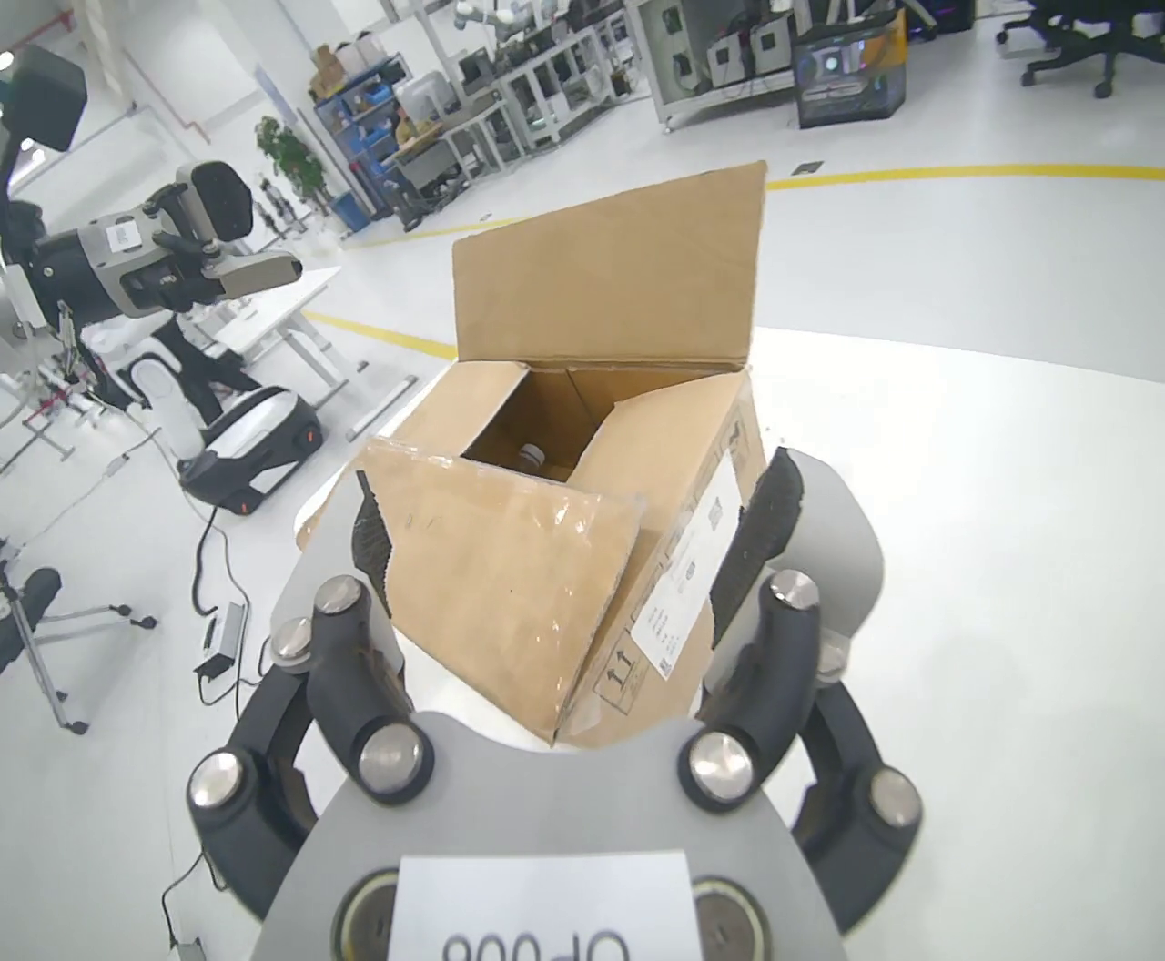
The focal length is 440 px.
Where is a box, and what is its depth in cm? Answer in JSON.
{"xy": [604, 321], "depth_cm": 33.6}
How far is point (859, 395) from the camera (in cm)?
40.9
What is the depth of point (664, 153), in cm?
289.1
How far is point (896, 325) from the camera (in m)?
1.202
